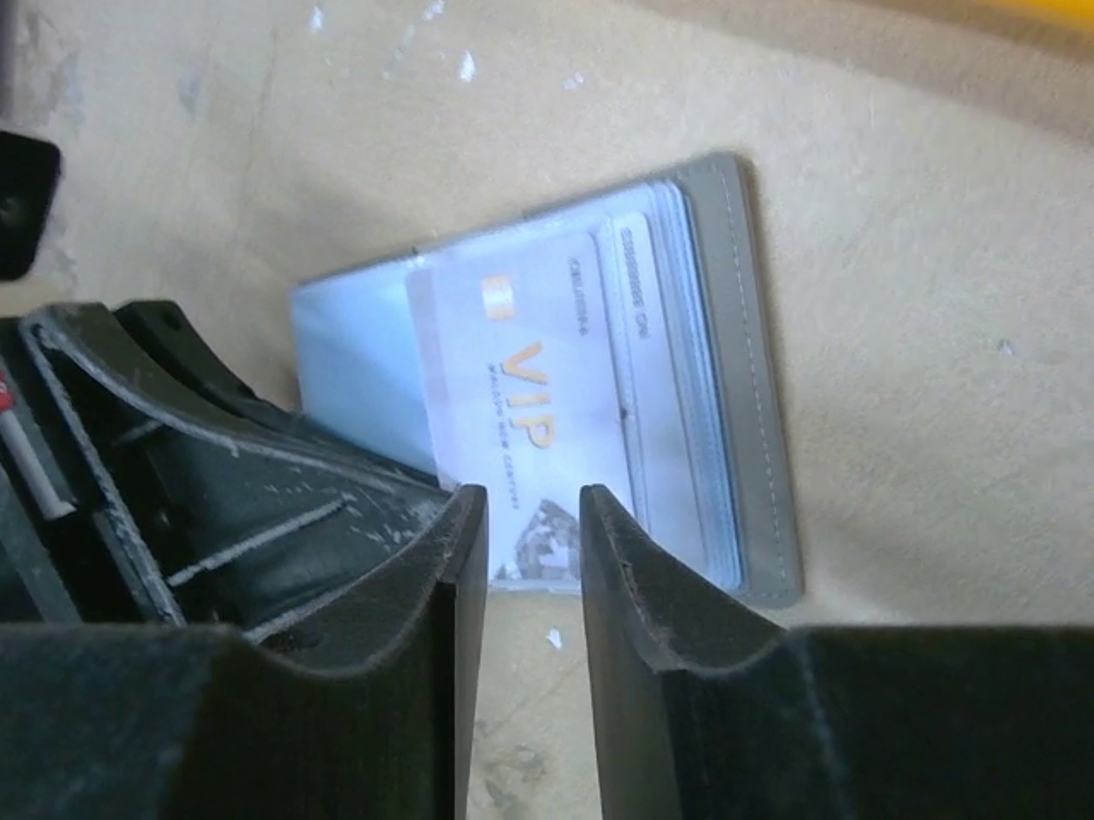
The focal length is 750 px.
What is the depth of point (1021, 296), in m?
0.135
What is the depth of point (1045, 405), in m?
0.135
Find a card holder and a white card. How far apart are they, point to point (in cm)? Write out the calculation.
Card holder: at (699, 431), depth ≈ 16.7 cm
White card: at (508, 311), depth ≈ 19.0 cm
Difference in the image plane ≈ 5.3 cm
Depth difference = 19.0 − 16.7 = 2.3 cm
Total distance = √(difference in the image plane² + depth difference²) = √(5.3² + 2.3²) = 5.8 cm
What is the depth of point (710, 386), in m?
0.163
